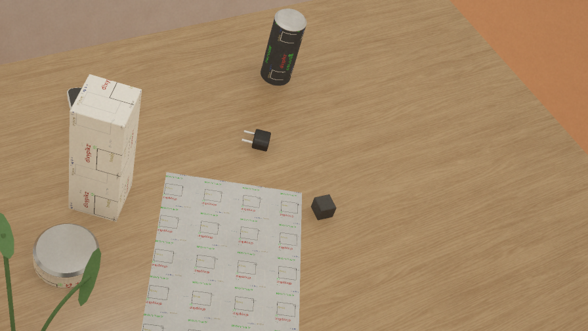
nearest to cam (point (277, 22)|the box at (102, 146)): the box at (102, 146)
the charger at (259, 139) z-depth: 1.3 metres
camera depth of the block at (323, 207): 1.2 metres
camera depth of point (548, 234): 1.3 metres
